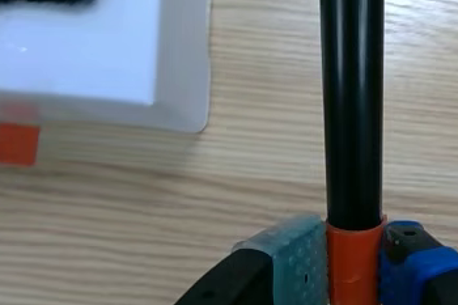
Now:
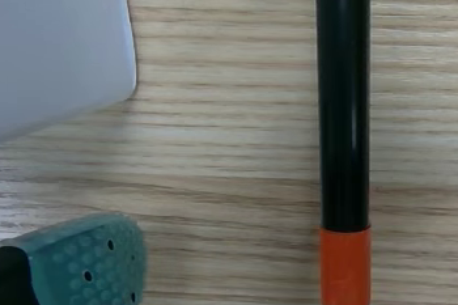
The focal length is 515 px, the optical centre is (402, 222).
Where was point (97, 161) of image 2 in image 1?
[174, 164]
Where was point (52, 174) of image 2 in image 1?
[147, 170]
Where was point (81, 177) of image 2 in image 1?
[163, 172]
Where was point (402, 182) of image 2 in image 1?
hidden
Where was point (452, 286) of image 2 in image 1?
hidden
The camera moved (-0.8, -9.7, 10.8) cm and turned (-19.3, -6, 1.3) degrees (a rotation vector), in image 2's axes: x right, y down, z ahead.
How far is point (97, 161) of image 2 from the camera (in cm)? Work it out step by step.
Same point in image 1: (174, 164)
Lens distortion: small
With the camera's turn undone = (174, 164) rotated by (19.3, 6, -1.3) degrees = (214, -14)
Shift in y = -14 - 161 = -175 px
Pixels from centre = -14 - 222 = -236 px
Depth = (focal length · move down - pixels from centre · move ahead) / shift = (515 · (-9.7) - (-236) · 10.8) / (-175) = (-4995.5 - (-2548.8)) / (-175) = -2446.7 / (-175) = 14.0 cm
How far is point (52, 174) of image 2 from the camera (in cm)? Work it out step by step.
Same point in image 1: (147, 170)
Lens distortion: too large to triangulate
Depth ≈ 13.9 cm
